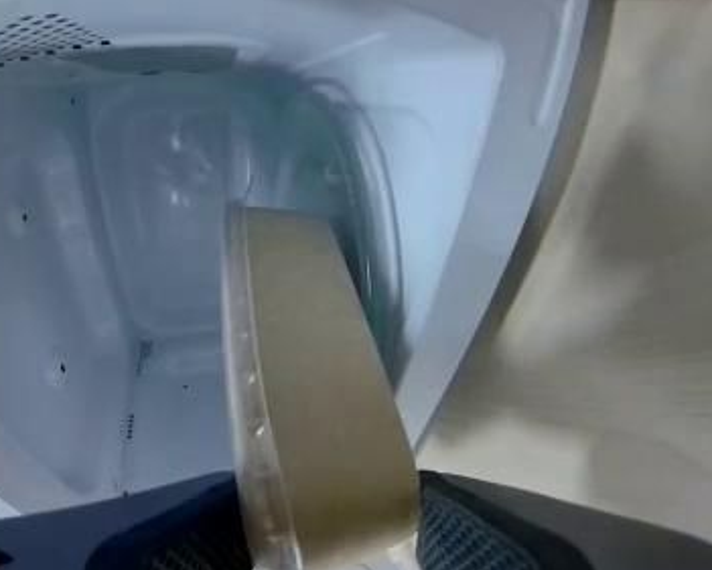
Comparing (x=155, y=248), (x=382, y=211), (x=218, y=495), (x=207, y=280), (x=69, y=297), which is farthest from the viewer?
(x=207, y=280)

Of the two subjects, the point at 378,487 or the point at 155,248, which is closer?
the point at 378,487

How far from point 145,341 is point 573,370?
1.321 ft

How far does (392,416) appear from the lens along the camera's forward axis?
0.273 ft

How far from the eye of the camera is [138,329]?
30.9 cm

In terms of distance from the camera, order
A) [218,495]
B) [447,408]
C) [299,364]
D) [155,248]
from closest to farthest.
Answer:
[218,495] → [299,364] → [447,408] → [155,248]

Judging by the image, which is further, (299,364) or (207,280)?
(207,280)

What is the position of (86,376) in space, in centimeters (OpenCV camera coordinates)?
(-23.9, 7.5, 20.6)

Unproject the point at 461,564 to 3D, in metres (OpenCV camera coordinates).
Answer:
(0.029, 0.072, 0.059)

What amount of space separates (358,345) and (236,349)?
3.8cm

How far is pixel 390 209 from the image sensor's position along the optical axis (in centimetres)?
11.8

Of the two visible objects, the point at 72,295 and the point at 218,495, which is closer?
the point at 218,495

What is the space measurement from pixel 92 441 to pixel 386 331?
249 mm

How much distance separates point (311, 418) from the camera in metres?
0.077

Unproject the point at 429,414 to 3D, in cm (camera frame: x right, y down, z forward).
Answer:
(3.6, 6.3, 13.9)

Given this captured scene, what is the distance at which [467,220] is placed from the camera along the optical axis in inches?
3.54

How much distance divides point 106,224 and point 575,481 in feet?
1.256

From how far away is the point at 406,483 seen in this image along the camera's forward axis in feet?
0.240

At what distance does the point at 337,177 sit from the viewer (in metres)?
0.155

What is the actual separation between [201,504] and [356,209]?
125 mm

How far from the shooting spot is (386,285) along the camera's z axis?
0.122 metres

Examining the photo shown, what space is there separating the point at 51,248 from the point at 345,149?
0.247 metres

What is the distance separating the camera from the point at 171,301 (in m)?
0.318
